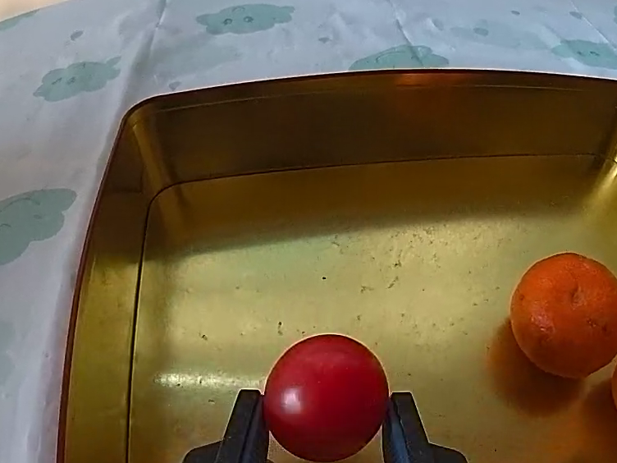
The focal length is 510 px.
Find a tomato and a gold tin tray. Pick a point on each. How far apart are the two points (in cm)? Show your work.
Tomato: at (326, 390), depth ≈ 10.5 cm
Gold tin tray: at (377, 208), depth ≈ 21.1 cm
Difference across the image ≈ 5.6 cm
Depth difference = 21.1 − 10.5 = 10.6 cm
Distance = √(difference across the image² + depth difference²) = √(5.6² + 10.6²) = 12.0 cm
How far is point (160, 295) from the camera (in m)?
0.187
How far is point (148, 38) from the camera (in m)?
0.306
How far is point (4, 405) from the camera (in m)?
0.158
